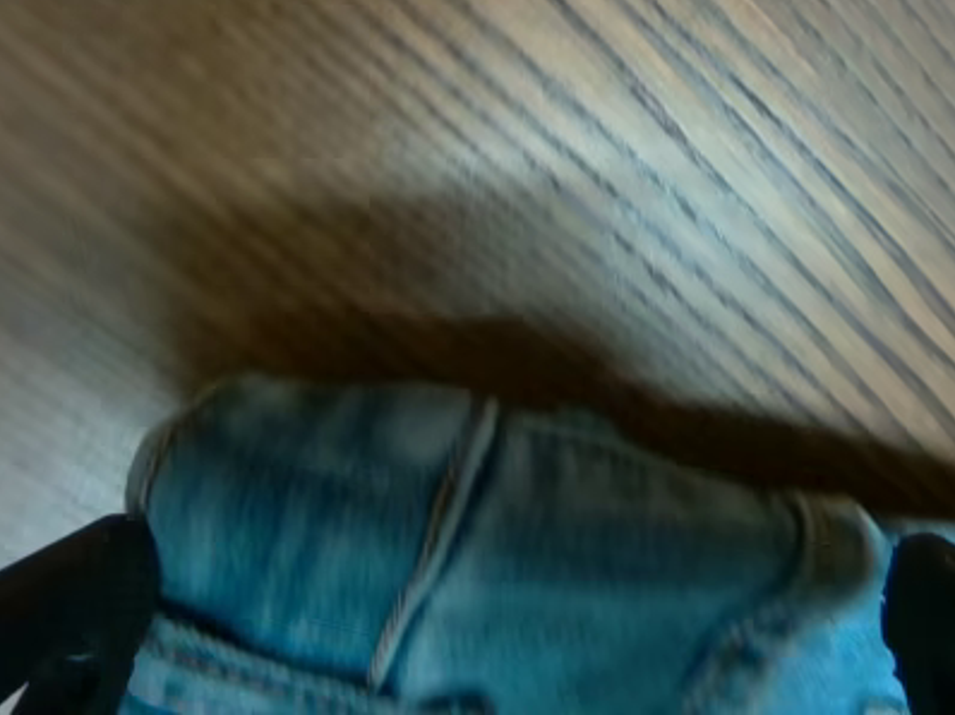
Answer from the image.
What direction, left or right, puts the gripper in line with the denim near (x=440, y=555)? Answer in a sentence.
To reach the denim near (x=440, y=555), the hand has to go left.
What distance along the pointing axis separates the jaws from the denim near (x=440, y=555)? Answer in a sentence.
The along-axis distance from the fingertips to the denim near (x=440, y=555) works out to 18 millimeters.
